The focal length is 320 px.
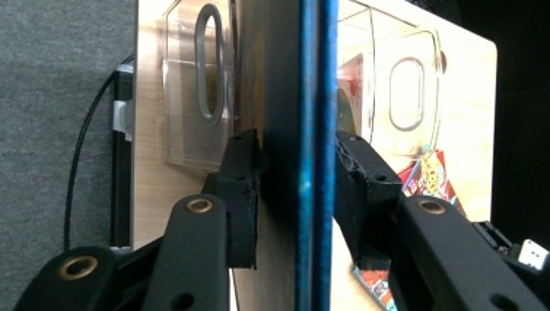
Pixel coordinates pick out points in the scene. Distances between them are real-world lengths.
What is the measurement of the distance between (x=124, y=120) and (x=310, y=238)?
86.7 centimetres

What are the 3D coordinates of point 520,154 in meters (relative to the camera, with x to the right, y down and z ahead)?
(0.932, -0.006, 1.234)

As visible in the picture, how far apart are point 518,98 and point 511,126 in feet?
0.37

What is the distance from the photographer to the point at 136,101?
298 mm

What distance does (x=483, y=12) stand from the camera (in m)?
1.45

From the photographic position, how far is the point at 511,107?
1.28 meters

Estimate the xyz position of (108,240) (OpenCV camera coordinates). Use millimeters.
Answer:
(-462, 235, 860)

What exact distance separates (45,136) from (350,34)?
2.589ft

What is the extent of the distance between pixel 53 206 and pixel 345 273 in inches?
29.02

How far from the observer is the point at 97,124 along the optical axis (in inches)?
32.75

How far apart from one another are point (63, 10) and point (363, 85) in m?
0.84

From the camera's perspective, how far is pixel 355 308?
49.3 cm

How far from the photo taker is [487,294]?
5.1cm

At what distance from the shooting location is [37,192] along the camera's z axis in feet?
2.50

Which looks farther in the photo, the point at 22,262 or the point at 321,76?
the point at 22,262

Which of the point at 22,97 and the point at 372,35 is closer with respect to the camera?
the point at 372,35

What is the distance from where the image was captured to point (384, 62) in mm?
373

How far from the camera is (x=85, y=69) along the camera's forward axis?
2.660 feet

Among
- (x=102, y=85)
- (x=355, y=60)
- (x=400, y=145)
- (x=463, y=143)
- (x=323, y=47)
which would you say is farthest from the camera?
(x=102, y=85)

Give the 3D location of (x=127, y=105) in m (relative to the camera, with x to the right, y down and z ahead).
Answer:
(-0.389, -0.131, 0.818)

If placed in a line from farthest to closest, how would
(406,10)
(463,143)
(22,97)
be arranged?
(22,97)
(463,143)
(406,10)

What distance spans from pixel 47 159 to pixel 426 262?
0.93 metres

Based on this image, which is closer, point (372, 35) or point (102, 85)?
point (372, 35)
